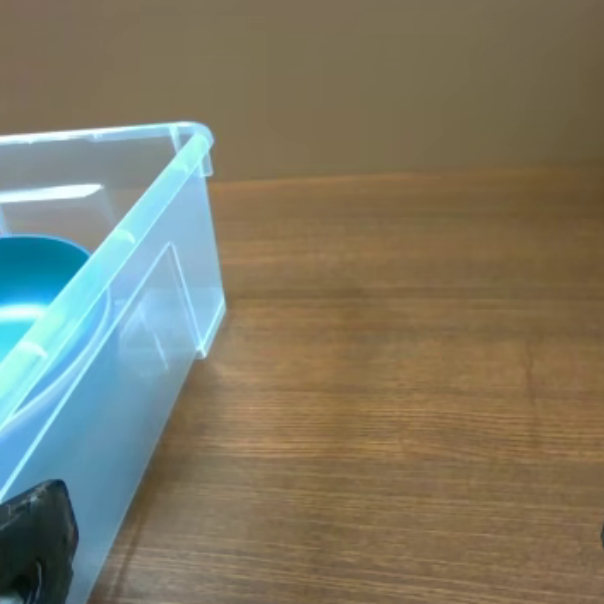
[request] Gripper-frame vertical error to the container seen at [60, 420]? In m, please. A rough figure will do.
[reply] It's 0.06 meters down in the gripper's frame.
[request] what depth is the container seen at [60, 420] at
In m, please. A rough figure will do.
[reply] 0.22 meters or so.
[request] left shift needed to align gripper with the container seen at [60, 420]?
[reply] Yes
